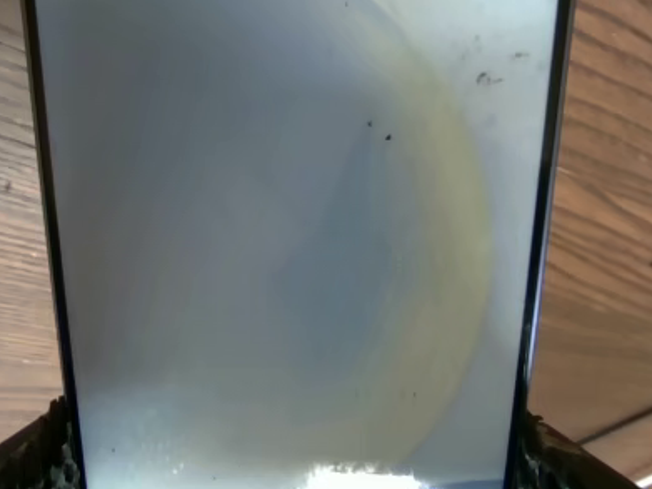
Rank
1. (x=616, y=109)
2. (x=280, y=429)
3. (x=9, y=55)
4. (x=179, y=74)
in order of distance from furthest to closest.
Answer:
1. (x=616, y=109)
2. (x=9, y=55)
3. (x=280, y=429)
4. (x=179, y=74)

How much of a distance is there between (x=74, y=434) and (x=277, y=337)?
3.8 cm

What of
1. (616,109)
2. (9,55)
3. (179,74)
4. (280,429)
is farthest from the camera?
(616,109)

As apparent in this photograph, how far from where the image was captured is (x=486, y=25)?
67 millimetres

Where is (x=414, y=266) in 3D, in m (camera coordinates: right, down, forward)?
(0.013, 0.003, 0.079)

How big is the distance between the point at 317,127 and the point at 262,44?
0.040ft

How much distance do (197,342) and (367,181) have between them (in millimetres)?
35

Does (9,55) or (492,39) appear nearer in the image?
(492,39)

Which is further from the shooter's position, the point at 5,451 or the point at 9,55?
the point at 9,55

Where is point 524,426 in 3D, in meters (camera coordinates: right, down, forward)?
(0.033, 0.031, 0.092)

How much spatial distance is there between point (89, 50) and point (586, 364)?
31.6 centimetres

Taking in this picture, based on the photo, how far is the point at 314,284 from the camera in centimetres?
7.9

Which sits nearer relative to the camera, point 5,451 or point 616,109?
point 5,451

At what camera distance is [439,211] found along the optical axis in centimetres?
7.6

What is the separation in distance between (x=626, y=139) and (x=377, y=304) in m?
0.15

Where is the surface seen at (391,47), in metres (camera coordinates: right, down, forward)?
(0.008, -0.024, 0.067)

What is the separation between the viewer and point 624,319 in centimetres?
27.9

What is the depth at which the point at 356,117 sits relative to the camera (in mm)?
71

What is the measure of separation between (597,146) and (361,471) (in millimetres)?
147

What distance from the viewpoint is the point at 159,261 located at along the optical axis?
76 mm

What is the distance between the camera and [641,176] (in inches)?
7.96

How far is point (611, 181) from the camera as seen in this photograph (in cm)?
20.0

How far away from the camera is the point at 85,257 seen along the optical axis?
0.245 feet
